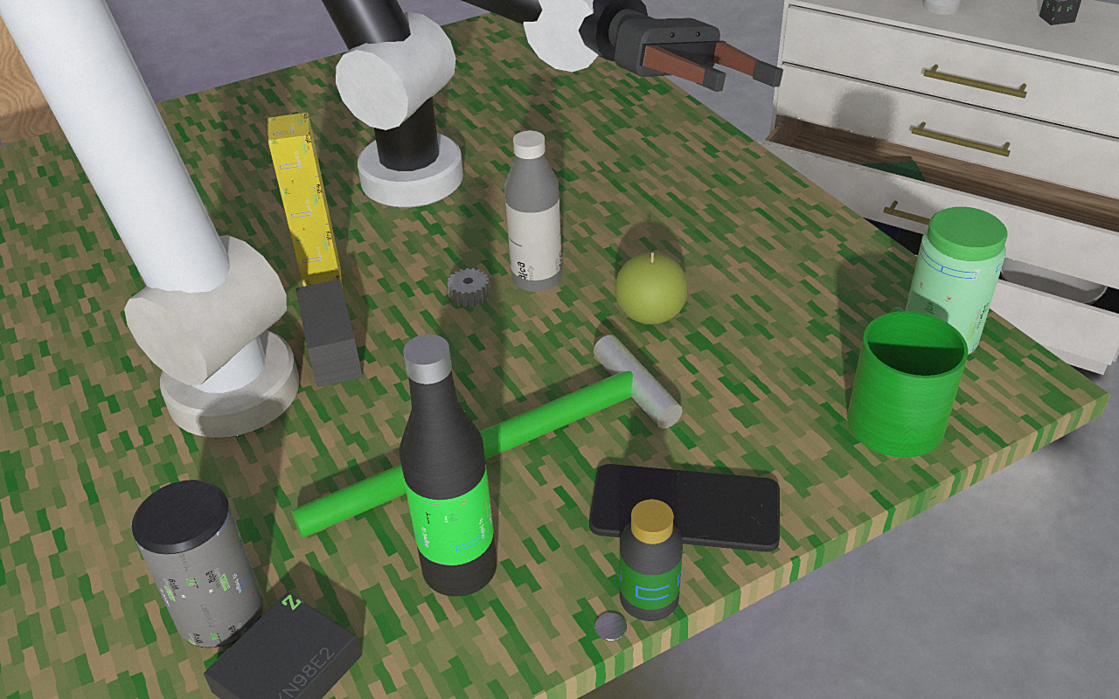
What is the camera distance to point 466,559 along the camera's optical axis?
2.659 ft

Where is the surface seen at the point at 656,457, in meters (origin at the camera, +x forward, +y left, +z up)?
(0.940, -0.084, -0.094)

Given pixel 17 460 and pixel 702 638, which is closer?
pixel 17 460

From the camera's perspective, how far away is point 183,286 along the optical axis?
35.24 inches

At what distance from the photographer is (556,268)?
111.1cm

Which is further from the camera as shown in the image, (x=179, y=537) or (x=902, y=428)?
(x=902, y=428)

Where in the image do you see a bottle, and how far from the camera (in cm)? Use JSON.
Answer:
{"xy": [650, 562], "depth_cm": 77.1}

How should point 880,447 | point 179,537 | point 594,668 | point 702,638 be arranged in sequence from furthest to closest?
point 702,638 → point 880,447 → point 594,668 → point 179,537

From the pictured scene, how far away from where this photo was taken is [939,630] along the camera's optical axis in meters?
1.56

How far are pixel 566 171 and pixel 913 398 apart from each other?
55.2 centimetres

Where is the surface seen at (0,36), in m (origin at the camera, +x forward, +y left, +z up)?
(1.818, 0.941, 0.528)

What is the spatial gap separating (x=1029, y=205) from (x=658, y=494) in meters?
1.35

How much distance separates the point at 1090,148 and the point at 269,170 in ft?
4.25

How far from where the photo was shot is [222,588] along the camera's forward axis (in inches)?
30.39

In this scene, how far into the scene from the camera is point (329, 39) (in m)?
3.05

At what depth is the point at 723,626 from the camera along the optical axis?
62.04 inches

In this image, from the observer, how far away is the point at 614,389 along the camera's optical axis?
0.97m

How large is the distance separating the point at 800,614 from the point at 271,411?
0.93 m

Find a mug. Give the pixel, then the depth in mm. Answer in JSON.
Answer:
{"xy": [900, 398], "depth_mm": 887}
